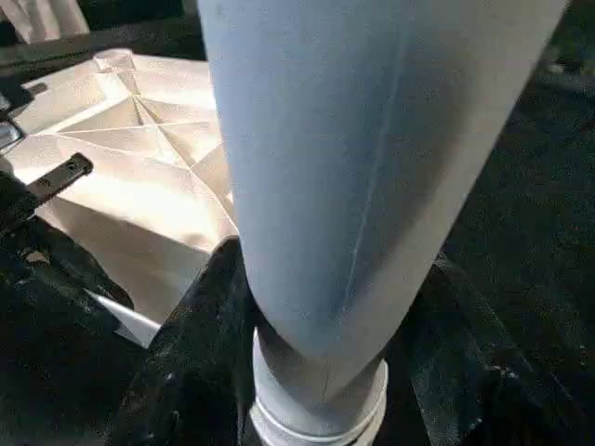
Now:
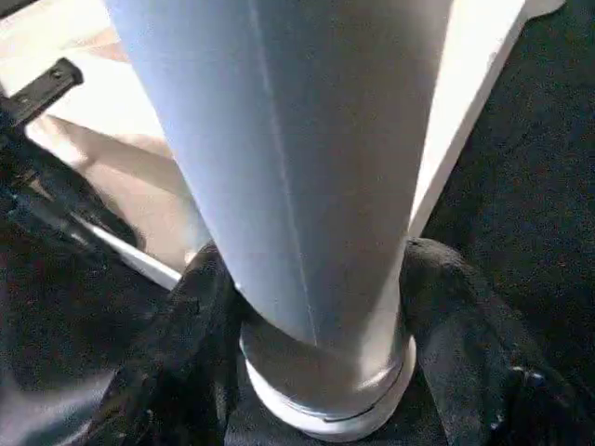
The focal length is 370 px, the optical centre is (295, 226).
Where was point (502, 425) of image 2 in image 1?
on the gripper
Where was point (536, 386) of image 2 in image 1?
on the gripper
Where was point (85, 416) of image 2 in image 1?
out of view
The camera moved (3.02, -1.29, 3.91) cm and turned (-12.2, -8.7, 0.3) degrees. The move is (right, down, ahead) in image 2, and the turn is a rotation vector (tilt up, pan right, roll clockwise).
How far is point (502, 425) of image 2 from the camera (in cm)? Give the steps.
Match in image 1: it moves with the camera, so can't triangulate
Depth ~ 6.2 cm
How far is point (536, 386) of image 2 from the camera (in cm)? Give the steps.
Match in image 1: it moves with the camera, so can't triangulate
Depth ~ 5.7 cm
